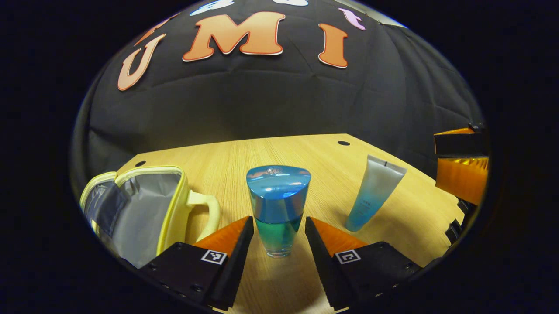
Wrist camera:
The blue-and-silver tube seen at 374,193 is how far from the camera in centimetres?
13.6 centimeters

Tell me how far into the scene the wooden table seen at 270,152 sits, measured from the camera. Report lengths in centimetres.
47.2 centimeters

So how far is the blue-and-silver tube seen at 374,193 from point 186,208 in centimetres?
28.0 centimeters

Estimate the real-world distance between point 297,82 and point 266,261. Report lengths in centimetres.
62.7 centimeters

